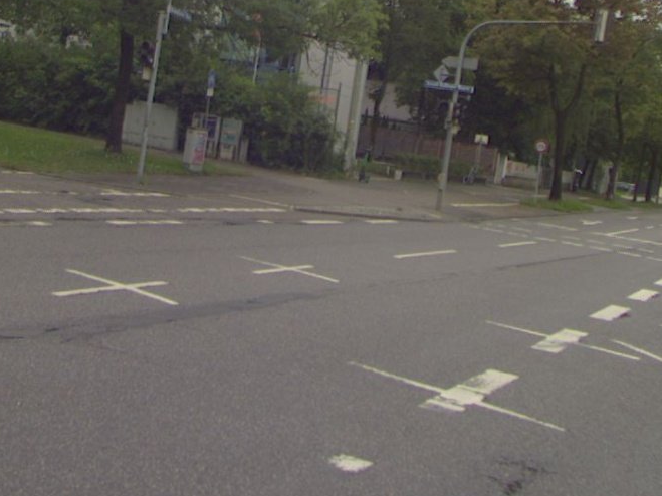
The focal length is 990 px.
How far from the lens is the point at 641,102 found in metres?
68.5

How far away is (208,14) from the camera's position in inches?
997

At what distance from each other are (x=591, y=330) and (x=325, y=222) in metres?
9.96

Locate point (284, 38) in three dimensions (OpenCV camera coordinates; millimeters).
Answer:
(-1274, -5499, 26694)

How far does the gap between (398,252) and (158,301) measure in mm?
7924

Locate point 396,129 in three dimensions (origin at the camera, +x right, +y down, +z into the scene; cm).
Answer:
(426, -773, 6693)

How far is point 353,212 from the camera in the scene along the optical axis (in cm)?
2368

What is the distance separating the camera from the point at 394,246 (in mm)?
17126

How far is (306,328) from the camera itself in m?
8.32

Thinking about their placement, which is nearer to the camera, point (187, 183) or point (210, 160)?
point (187, 183)

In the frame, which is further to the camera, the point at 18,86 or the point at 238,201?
the point at 18,86

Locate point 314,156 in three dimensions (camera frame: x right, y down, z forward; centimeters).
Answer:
(-65, -330, 3700)

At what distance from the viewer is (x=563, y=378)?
7.98 metres

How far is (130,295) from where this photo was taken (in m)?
8.50

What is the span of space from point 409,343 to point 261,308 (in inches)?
54.2

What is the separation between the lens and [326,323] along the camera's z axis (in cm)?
873

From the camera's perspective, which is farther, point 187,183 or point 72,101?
point 72,101

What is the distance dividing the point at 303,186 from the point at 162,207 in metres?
13.3

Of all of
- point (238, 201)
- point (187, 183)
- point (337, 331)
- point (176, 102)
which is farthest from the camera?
point (176, 102)

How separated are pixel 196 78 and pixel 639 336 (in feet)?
81.0

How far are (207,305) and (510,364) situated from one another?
2574mm

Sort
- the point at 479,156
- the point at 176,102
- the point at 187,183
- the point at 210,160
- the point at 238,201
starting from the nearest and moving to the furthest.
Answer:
the point at 238,201
the point at 187,183
the point at 210,160
the point at 176,102
the point at 479,156

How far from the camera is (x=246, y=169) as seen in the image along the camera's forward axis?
112 ft
